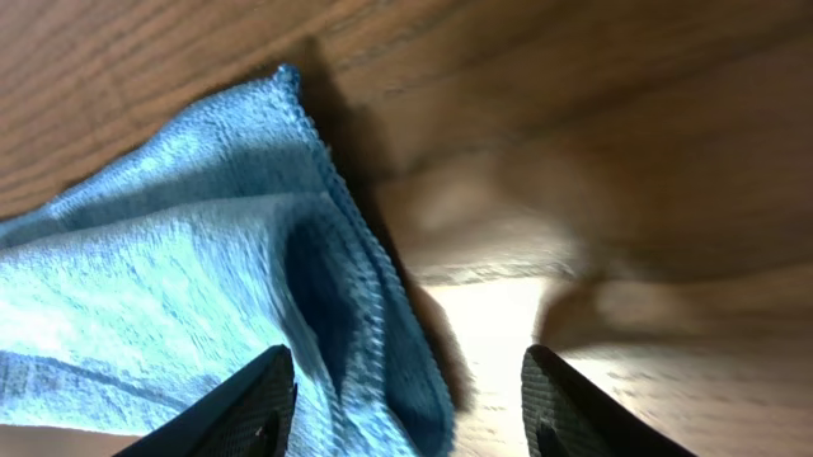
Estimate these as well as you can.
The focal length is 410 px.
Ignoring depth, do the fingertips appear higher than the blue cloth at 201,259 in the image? No.
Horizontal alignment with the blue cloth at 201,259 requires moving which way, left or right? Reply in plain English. Confirmed: left.
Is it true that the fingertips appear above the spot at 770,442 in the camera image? Yes.
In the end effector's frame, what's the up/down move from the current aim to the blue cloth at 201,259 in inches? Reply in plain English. Jog 0.7 in up.
